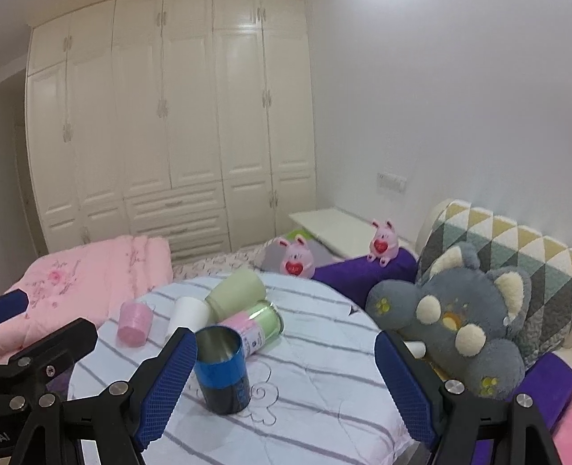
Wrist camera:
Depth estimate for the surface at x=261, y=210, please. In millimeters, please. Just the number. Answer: 2261
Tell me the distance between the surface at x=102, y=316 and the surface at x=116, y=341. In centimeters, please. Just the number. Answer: 49.0
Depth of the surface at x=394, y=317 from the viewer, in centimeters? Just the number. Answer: 82.8
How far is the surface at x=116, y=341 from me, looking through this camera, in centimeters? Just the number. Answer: 42.4
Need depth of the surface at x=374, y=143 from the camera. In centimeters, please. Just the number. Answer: 154.7
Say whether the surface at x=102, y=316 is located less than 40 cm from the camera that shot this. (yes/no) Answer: No.
